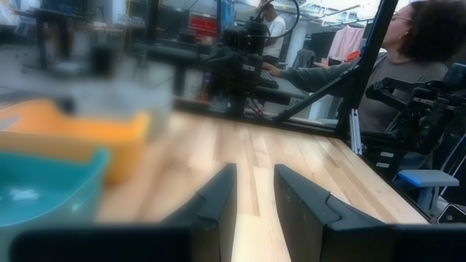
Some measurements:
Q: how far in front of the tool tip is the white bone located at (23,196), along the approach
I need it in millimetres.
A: 153 mm from the fingertips.
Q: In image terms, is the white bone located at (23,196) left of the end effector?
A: yes
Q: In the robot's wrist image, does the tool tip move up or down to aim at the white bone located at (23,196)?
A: Shift down.
